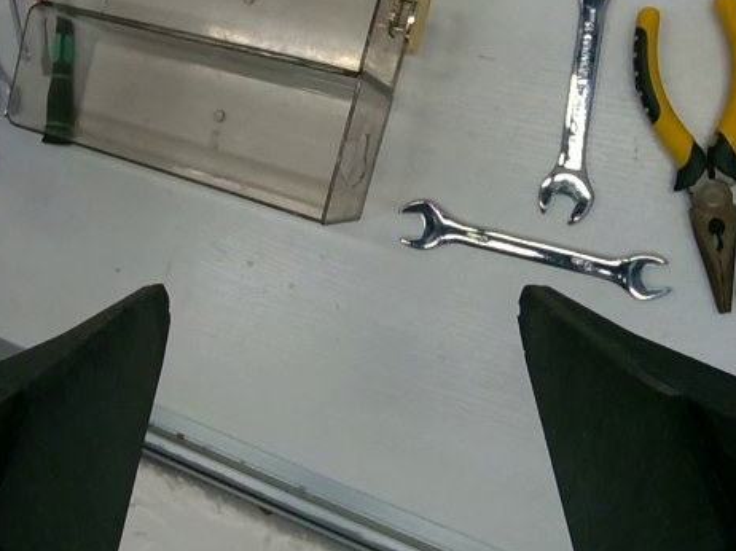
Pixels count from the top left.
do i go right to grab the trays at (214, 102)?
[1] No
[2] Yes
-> 1
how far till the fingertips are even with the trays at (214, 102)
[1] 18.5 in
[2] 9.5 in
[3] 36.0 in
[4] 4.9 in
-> 2
